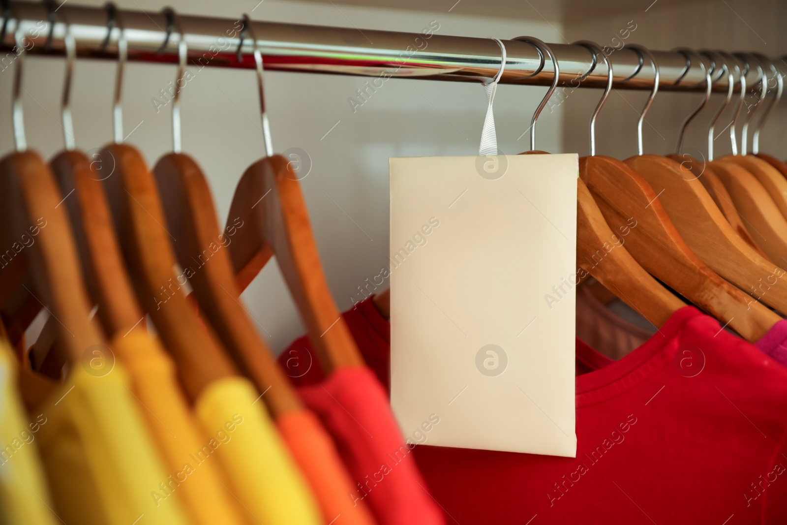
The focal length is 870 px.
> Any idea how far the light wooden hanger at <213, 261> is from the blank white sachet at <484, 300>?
0.161 m
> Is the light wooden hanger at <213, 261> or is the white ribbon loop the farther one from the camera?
the white ribbon loop
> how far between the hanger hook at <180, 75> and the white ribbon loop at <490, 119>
0.174 m
